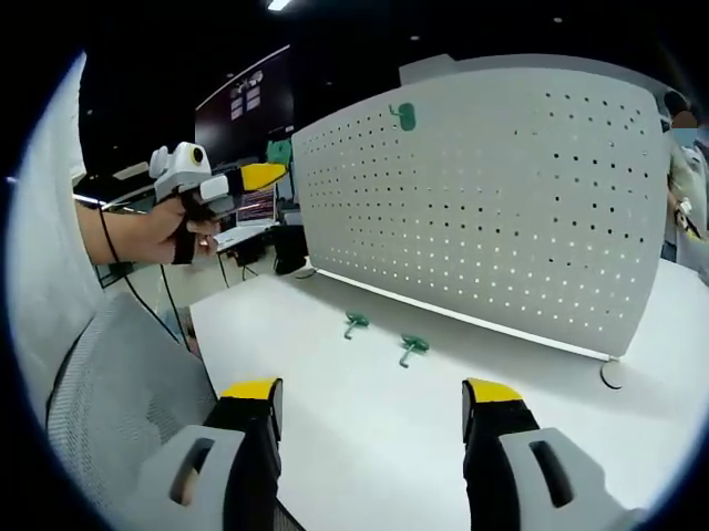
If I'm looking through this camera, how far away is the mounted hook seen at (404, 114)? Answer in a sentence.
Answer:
I'd estimate 11.4 inches.
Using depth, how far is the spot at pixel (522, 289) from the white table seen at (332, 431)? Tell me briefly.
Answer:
11.5 inches or so.
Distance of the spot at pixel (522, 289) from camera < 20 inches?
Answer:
Yes
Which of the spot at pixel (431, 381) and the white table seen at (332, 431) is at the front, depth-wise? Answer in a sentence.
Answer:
The white table seen at (332, 431) is nearer the lens.
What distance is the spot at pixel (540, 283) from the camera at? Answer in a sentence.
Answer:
I'd say 9.8 inches.
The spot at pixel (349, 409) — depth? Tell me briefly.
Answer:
8.9 inches, roughly.
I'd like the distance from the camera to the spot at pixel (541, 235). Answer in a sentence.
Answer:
That's 9.0 inches.
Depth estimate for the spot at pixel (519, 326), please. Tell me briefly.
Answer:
11.3 inches, roughly.
